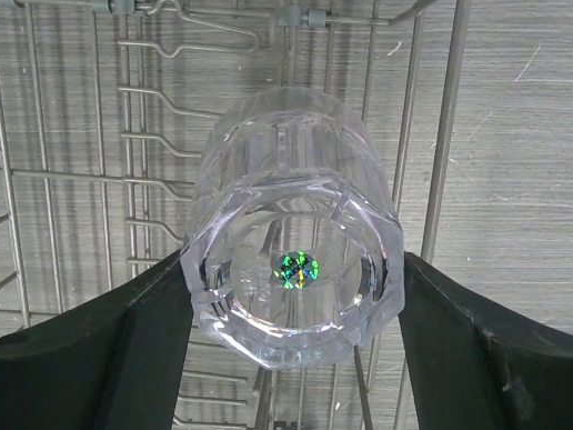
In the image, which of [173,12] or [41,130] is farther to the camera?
[41,130]

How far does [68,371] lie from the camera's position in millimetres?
66

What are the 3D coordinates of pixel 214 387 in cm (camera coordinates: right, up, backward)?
(-6.1, -14.8, -37.8)

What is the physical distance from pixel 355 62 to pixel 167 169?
155 millimetres

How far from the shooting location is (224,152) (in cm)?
13.9

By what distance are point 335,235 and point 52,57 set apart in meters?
0.277

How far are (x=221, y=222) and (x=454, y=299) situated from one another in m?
0.061

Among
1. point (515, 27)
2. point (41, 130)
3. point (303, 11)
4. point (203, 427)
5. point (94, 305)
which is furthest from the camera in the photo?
point (203, 427)

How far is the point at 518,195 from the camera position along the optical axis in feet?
1.046

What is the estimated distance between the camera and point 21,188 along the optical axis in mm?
335

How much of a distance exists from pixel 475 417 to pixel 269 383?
0.316m

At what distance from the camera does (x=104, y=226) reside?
33.8 cm

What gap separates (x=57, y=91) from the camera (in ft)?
1.017

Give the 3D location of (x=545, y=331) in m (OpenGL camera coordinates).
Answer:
(0.048, -0.022, -0.079)

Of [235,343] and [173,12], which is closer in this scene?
[235,343]

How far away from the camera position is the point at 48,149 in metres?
0.324

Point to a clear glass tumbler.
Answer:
(285, 159)

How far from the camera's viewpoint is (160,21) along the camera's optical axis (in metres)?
0.292
